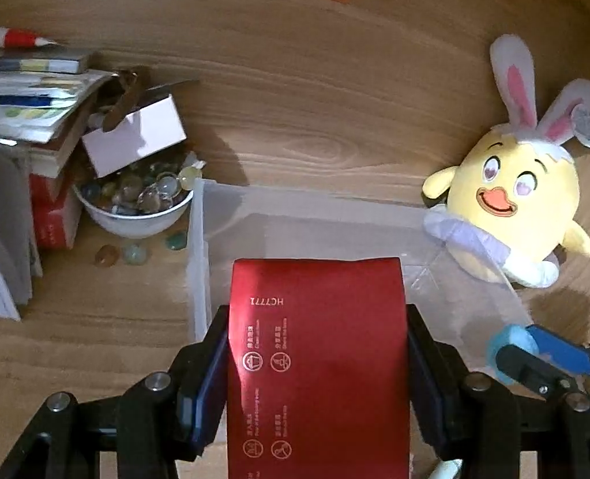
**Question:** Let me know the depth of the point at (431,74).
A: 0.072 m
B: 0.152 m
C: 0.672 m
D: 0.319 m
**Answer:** D

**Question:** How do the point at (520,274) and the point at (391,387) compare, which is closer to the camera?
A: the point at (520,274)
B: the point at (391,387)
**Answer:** B

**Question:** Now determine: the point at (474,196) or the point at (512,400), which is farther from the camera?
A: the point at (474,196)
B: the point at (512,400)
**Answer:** A

